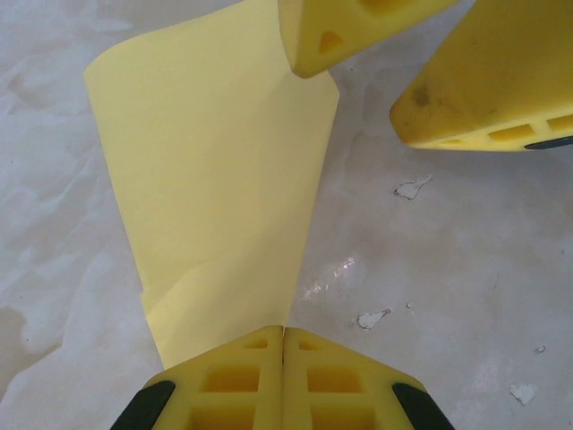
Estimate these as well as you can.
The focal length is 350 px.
Operator: What is the distance between point (538, 401) and the yellow paper plane at pixel (215, 179), measured point to point?
Robot: 13.4 cm
Operator: What is the distance between the camera and the yellow paper plane at pixel (215, 179)?
Robot: 13.4 cm
Operator: Quick one: depth of point (208, 82)?
Robot: 14.7 cm
Operator: If I'm looking through this camera, how far away is point (337, 307)?
Robot: 12.3 cm
Operator: the depth at point (218, 92)?
Robot: 14.6 cm
Operator: Give an estimate of the distance between point (218, 92) and point (509, 284).
Robot: 13.4 cm
Operator: Does point (344, 284) lie beyond 30 cm of the camera?
Robot: No
Operator: Distance from point (344, 284) to point (202, 146)?
Robot: 7.5 cm
